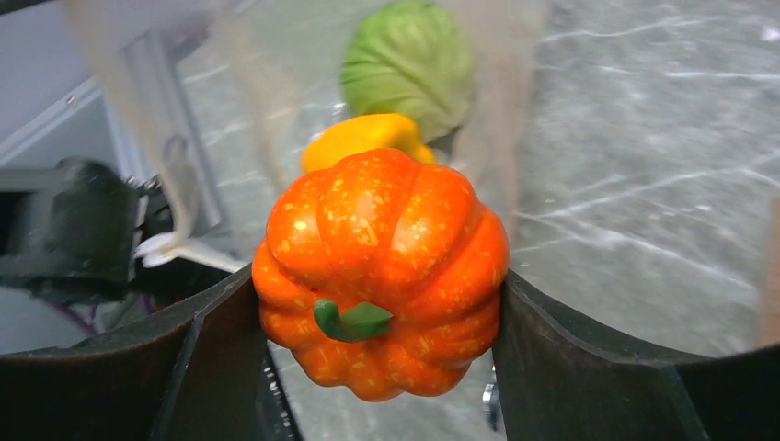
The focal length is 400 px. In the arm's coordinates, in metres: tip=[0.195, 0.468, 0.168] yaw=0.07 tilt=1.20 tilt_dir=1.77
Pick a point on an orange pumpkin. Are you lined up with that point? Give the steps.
Orange pumpkin: at (380, 265)
Spot straight below the gripper: (381, 268)
Offset right in the image ≈ 0.016 m
Offset up in the image ≈ -0.009 m
Image right, in the arm's axes = (cos(yaw), sin(yaw)) = (cos(0.07), sin(0.07)) = (0.998, 0.070)
Image up, in the arm's axes = (-sin(yaw), cos(yaw)) = (-0.070, 0.998)
Move = offset right × image right + offset up × image up = 0.016 × (0.998, 0.070) + (-0.009) × (-0.070, 0.998) = (0.017, -0.008) m
Goal = tip + move = (0.195, 0.468) + (0.017, -0.008) = (0.212, 0.460) m
Length of the move = √(0.017² + (-0.008)²) = 0.019 m
Lined up (within 0.02 m)? 0.019 < 0.02, so yes
